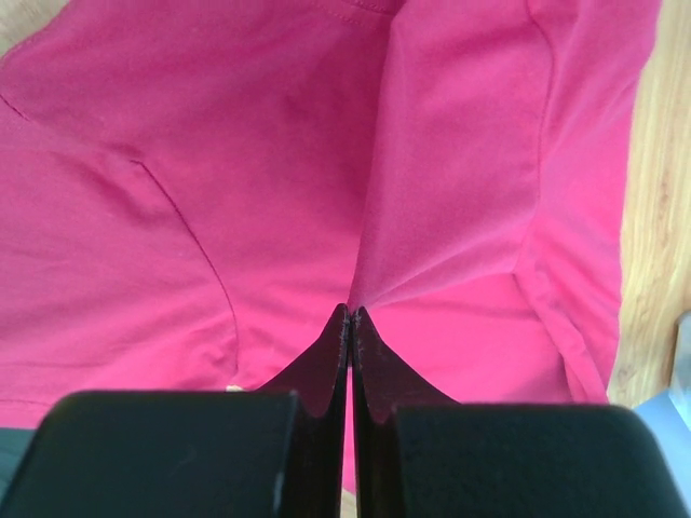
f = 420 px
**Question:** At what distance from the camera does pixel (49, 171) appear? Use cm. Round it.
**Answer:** The camera is separated from pixel (49, 171) by 17 centimeters.

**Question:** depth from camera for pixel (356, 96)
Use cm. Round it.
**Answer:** The camera sees pixel (356, 96) at a depth of 20 centimeters.

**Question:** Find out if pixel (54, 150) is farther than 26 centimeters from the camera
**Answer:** no

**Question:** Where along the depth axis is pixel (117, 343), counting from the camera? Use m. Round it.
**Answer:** The distance between the lens and pixel (117, 343) is 0.23 meters.

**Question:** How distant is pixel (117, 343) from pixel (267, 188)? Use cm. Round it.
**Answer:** Straight-line distance, pixel (267, 188) to pixel (117, 343): 12 centimeters.

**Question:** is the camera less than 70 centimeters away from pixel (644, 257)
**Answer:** yes

